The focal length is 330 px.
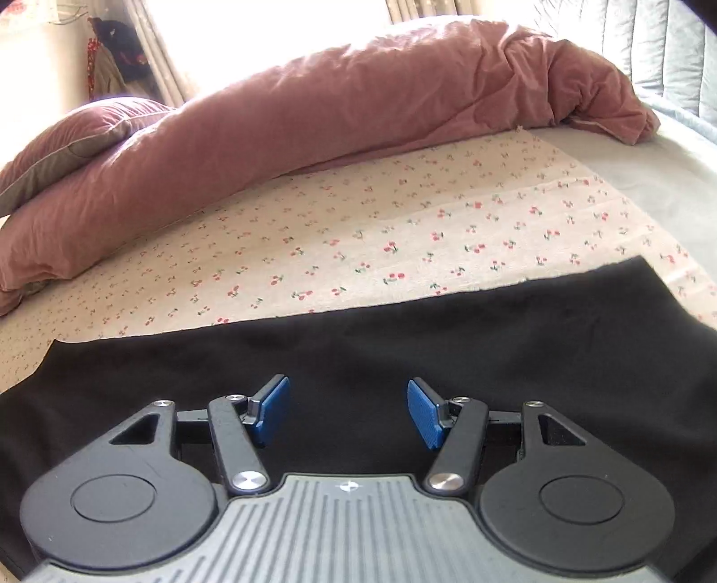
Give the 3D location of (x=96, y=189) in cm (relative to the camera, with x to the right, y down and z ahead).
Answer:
(-43.3, -20.1, 42.7)

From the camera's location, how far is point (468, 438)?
71 millimetres

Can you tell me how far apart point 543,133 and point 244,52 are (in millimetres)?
2048

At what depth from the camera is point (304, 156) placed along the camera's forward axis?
0.474m

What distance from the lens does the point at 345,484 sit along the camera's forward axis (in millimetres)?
56

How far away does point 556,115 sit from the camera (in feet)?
1.473

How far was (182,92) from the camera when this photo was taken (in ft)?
5.473

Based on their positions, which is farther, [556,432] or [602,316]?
[602,316]

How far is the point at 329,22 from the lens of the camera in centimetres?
153.4

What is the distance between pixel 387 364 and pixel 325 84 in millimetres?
435

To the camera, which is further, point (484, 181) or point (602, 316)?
point (484, 181)

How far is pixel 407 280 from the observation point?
0.862ft

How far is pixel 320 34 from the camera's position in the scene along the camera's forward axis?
1.586 meters

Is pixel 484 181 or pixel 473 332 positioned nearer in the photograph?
pixel 473 332

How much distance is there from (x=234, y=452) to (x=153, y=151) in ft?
1.745

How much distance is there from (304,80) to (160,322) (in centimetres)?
40.0

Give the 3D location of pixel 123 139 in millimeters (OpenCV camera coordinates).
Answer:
(-450, -335, 494)

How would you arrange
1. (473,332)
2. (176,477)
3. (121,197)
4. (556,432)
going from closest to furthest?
(176,477), (556,432), (473,332), (121,197)

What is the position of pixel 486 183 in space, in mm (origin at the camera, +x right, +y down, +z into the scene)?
(164, -144, 350)

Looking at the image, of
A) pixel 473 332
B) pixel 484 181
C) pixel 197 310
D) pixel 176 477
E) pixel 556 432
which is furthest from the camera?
pixel 484 181

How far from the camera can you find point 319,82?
421mm

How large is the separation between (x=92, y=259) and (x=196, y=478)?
643 millimetres

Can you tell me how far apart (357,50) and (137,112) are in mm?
452
